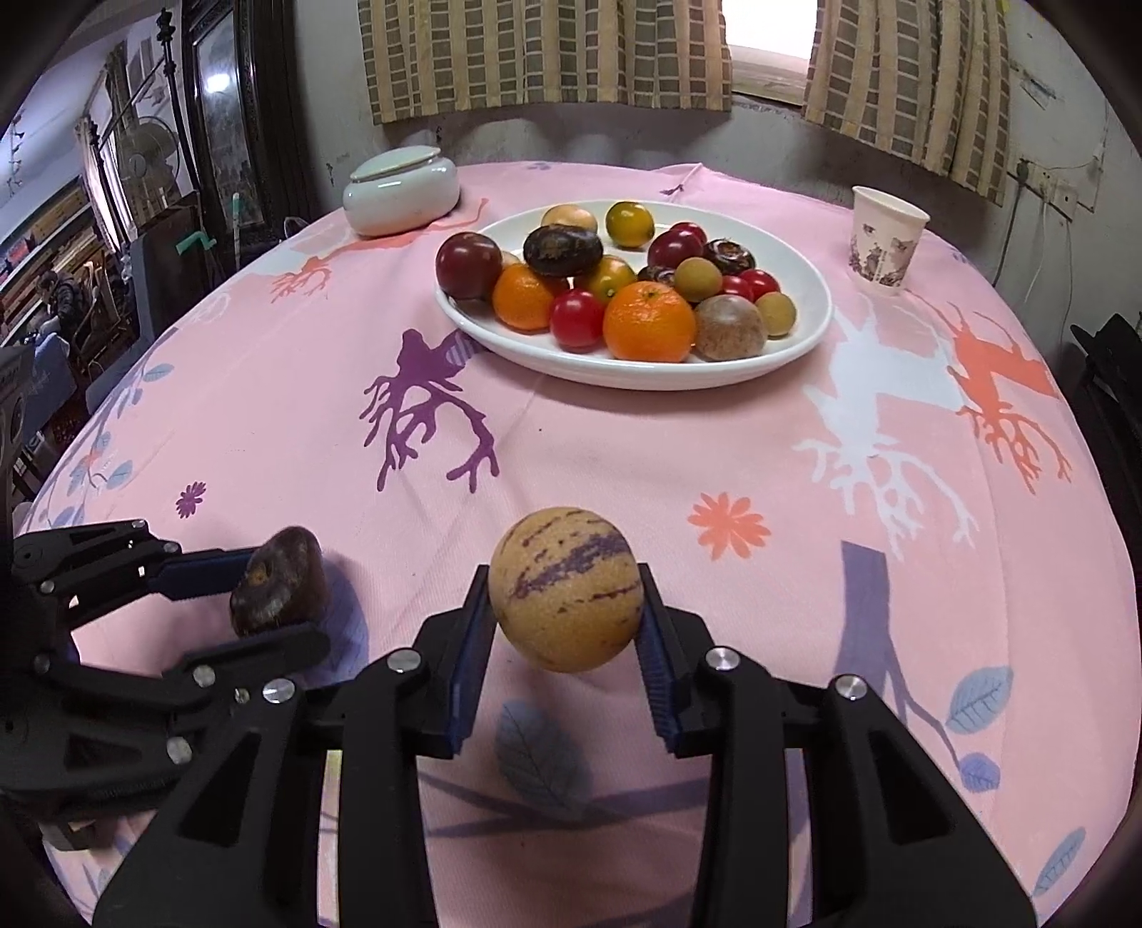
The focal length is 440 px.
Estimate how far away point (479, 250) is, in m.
0.218
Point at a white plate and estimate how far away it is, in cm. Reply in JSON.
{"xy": [807, 336], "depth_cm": 20.1}
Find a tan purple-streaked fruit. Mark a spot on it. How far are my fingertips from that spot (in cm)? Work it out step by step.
Where the fingertips would meet: pixel (568, 587), depth ≈ 12.9 cm
Tan purple-streaked fruit: pixel (566, 589), depth ≈ 9.2 cm
Forward = object depth - fingertip depth = 9.2 - 12.9 = -3.7 cm
Right of the fingertips ≈ -0.1 cm
Down from the fingertips ≈ -1.0 cm
Distance = √(forward² + right² + down²) = √((-3.7)² + (-0.1)² + (-1.0)²) = 3.8 cm
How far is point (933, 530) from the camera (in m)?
0.147
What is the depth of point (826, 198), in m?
0.716
